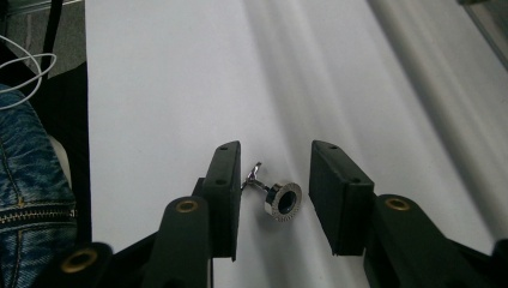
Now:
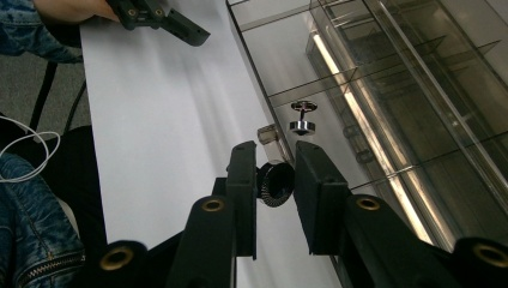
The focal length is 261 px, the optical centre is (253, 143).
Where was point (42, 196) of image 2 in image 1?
[27, 128]
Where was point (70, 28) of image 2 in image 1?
out of view
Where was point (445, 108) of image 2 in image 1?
out of view
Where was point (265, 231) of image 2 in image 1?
hidden
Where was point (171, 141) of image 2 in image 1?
[199, 38]
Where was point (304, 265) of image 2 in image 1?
hidden
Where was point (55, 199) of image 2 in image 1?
[45, 136]
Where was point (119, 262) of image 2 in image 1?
on the gripper
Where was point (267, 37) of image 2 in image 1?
out of view
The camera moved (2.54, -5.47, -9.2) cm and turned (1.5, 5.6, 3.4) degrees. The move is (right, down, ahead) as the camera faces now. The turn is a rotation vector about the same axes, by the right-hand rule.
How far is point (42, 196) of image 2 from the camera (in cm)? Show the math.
Match in image 1: (27, 128)
Lens distortion: small
Corrected for the turn = (27, 128) rotated by (-1.5, -5.6, -3.4) degrees = (-22, 149)
Parallax in x = -22 − 42 = -64 px
Pixels from centre = -22 − 253 = -275 px
Depth = (focal length × move right − pixels from centre × move ahead) / parallax = (261 × 2.54 − (-275) × (-9.2)) / (-64) = (662.94 − 2530) / (-64) = -1867.06 / (-64) = 29.2 cm
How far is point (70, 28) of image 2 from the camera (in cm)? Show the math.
Match in image 1: out of view, so can't triangulate
Depth by eye ≈ 29.4 cm
